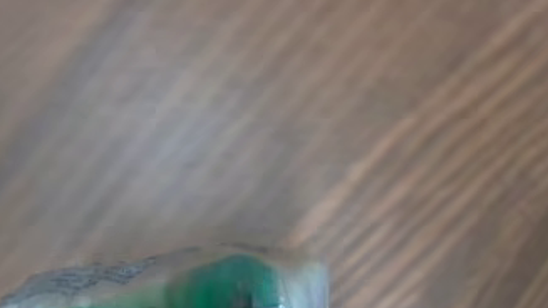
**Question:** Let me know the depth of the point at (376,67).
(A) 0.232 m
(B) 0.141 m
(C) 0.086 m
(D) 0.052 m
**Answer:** A

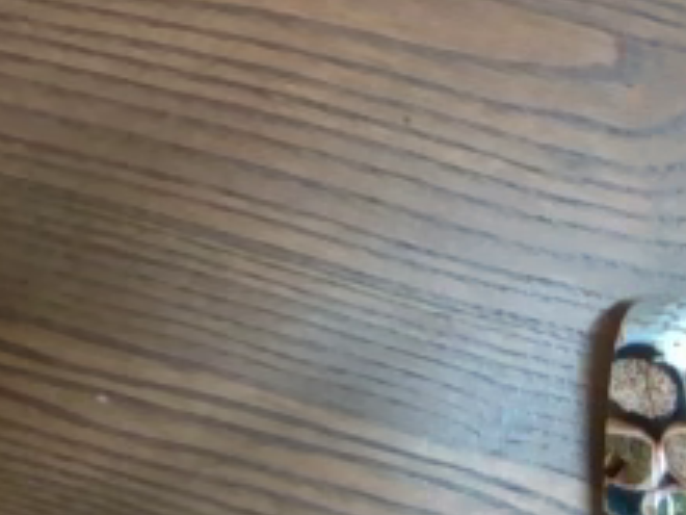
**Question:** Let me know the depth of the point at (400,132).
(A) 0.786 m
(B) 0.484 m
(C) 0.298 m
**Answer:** C

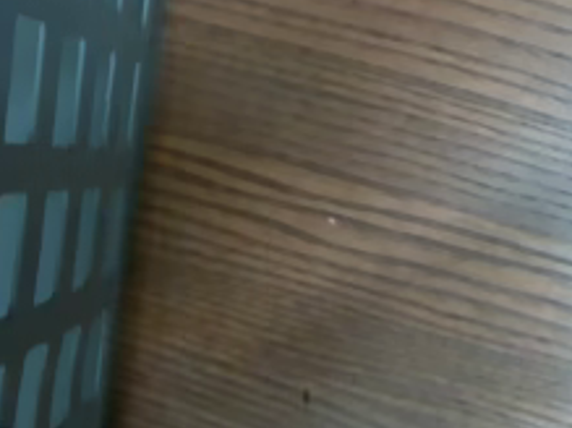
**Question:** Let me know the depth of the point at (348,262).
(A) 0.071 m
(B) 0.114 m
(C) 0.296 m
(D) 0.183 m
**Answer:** C

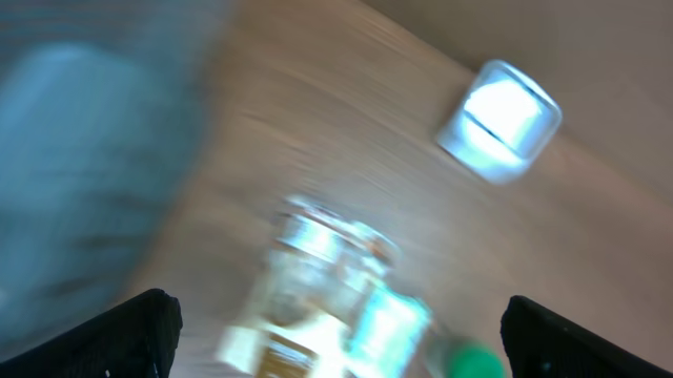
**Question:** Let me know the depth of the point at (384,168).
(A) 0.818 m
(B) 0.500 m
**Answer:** B

